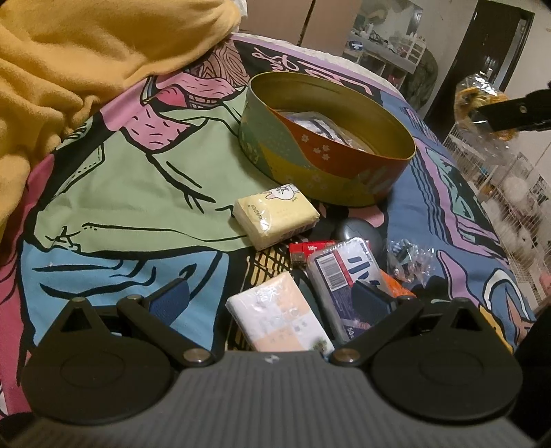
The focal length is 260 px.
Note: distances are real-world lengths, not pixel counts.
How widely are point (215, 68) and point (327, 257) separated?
506 millimetres

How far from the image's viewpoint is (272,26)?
170.1 centimetres

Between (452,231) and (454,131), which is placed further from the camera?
(454,131)

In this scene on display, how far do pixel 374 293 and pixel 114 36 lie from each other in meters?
0.464

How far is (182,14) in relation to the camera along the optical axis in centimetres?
36.2

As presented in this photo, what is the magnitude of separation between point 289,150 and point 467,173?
77.46 inches

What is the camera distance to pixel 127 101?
1.075 ft

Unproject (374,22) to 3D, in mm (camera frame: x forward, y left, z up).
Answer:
(2033, -1121, 2160)

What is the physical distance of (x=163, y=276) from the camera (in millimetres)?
195

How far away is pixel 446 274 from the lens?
272mm

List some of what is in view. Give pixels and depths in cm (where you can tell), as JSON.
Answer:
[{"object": "yellow tissue pack", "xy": [276, 215], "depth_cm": 24.8}, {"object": "round gold-lined tin", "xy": [331, 165], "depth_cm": 27.7}, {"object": "crumpled clear bag", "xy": [410, 258]}, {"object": "bagged crochet", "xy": [482, 103]}, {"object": "white-and-peach tissue pack", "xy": [279, 314], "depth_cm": 17.7}, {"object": "barcoded plastic case", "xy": [344, 276], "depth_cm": 20.2}]

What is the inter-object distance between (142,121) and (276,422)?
374 mm

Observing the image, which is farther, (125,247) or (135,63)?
(135,63)

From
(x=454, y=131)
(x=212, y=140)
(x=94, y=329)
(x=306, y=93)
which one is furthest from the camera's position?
(x=454, y=131)

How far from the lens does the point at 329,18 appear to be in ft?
5.320

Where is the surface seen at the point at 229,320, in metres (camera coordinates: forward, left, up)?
(0.193, 0.034, -0.081)

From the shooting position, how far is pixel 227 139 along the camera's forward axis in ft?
1.133

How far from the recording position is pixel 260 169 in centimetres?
32.7
